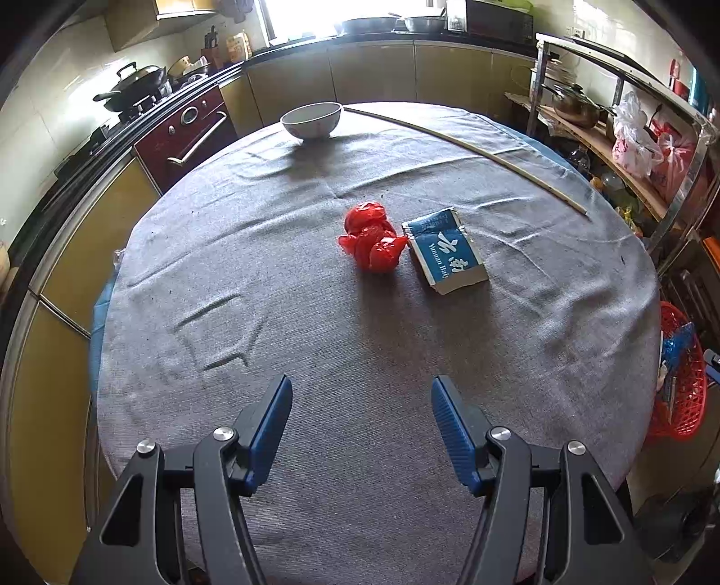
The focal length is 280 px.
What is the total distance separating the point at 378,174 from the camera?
1.181 feet

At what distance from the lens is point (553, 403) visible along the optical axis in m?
0.18

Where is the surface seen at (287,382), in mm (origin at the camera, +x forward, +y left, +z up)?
(116, 32, -33)

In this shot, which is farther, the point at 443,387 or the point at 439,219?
the point at 439,219

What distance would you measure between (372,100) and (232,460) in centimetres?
157.2

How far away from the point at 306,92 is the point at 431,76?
0.65 meters

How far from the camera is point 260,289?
277mm

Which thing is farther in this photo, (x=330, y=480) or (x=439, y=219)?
(x=439, y=219)

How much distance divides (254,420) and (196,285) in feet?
0.89

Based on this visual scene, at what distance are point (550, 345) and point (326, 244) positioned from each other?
0.25 meters

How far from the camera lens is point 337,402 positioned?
209 mm

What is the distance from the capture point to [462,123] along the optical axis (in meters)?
0.45

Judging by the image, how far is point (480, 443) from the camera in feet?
0.23

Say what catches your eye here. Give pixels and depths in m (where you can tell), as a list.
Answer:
- grey-clothed round table (280, 280): 0.280 m
- white bowl (310, 119)
- long thin stick (484, 153): 0.371 m
- crumpled red plastic wrapper (372, 240): 0.237 m
- blue carton (446, 251): 0.224 m
- stove (139, 112)

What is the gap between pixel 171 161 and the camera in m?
0.57

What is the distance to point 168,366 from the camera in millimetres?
241

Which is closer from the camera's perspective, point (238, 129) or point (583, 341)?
point (583, 341)

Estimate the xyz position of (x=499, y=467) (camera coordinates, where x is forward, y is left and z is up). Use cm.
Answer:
(6.2, -4.0, -4.5)
